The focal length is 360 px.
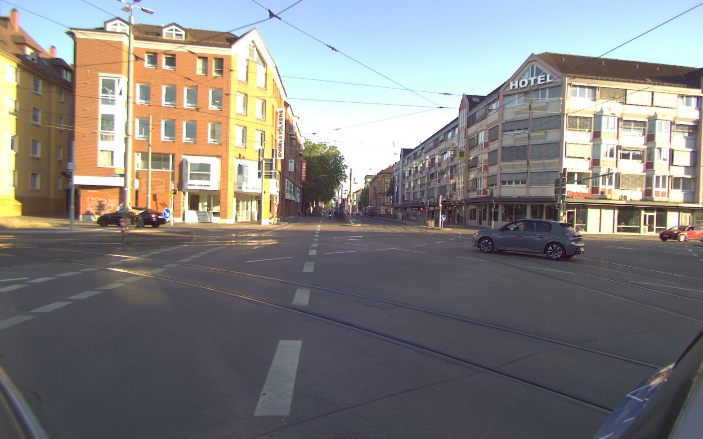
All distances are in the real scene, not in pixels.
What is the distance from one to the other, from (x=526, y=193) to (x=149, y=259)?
4141 cm

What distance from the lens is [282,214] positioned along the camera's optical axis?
54733 mm

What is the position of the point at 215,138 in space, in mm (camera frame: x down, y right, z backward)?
(-7341, -13129, -36239)

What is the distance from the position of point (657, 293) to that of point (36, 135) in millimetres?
51037

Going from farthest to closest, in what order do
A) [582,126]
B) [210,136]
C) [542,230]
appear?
[582,126]
[210,136]
[542,230]

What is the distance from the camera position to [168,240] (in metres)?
15.0

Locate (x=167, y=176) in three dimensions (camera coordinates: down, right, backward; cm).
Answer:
(-361, -1748, -3545)

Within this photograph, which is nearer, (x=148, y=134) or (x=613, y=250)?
(x=613, y=250)

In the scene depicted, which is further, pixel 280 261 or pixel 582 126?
pixel 582 126

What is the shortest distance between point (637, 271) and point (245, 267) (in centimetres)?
1114

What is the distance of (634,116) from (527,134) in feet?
37.7

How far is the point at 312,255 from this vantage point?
440 inches

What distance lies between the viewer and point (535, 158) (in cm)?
4074

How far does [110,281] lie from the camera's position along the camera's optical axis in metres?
6.81

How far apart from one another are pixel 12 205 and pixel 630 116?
6515 centimetres

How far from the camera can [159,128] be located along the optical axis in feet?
116

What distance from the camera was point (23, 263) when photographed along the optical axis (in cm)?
847

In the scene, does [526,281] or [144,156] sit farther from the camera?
[144,156]

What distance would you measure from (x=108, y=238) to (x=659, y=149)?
52170 mm

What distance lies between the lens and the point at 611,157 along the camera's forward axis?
131 ft

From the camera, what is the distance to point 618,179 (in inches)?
1574

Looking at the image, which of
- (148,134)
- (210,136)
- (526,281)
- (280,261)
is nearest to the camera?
(526,281)

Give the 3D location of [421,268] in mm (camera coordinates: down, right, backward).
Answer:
(1317, 1903, -9307)
